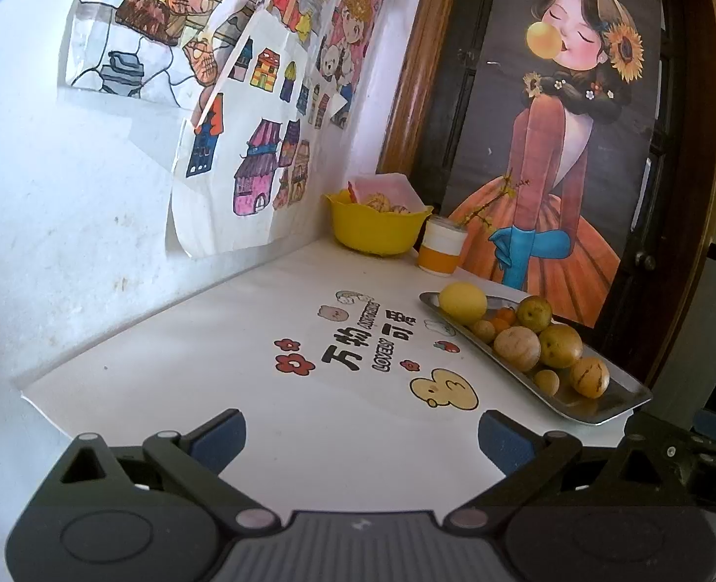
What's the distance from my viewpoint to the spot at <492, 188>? 95.5 cm.
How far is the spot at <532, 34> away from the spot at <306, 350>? 111.8 cm.
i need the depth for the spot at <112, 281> 22.6 cm.
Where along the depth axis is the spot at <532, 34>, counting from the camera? 79.9 cm.
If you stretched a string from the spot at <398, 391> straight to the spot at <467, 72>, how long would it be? 97.7 cm.
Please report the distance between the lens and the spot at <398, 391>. 27.0 cm.
